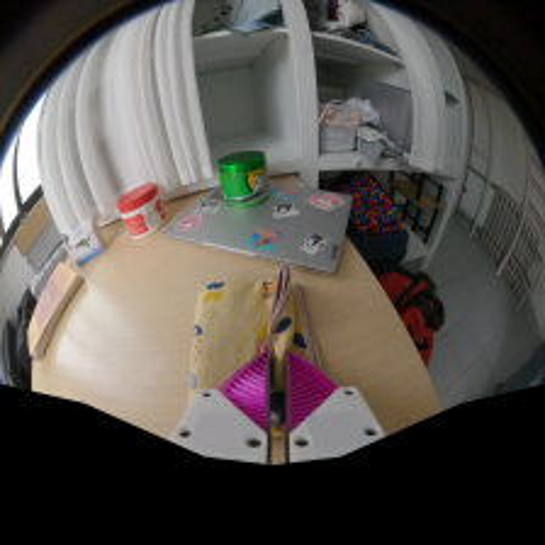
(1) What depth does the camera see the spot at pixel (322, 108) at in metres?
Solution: 0.41
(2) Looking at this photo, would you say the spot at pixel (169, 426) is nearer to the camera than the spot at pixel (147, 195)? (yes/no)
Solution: Yes.
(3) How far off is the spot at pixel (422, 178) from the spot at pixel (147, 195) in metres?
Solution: 1.36
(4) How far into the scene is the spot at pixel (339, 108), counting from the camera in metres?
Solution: 0.41
